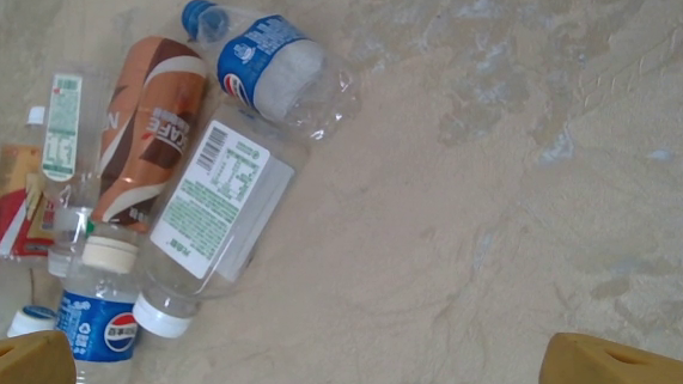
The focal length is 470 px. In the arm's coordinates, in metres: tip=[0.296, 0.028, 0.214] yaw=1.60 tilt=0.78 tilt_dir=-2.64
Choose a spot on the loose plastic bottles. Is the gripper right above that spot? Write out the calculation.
Loose plastic bottles: at (212, 194)
Going straight down, the gripper lands at: (452, 309)
Offset right in the picture ≈ -0.139 m
Offset up in the picture ≈ 0.072 m
Picture right, in the arm's axes = (cos(yaw), sin(yaw)) = (cos(1.60), sin(1.60)) = (-0.029, 1.000)
Picture up, in the arm's axes = (-sin(yaw), cos(yaw)) = (-1.000, -0.029)
Move = offset right × picture right + offset up × picture up = -0.139 × (-0.029, 1.000) + 0.072 × (-1.000, -0.029) = (-0.068, -0.141) m
Goal = tip + move = (0.296, 0.028) + (-0.068, -0.141) = (0.228, -0.113) m
Distance to move = √((-0.068)² + (-0.141)²) = 0.157 m
Lined up (within 0.02 m)? 0.157 ≥ 0.02, so no
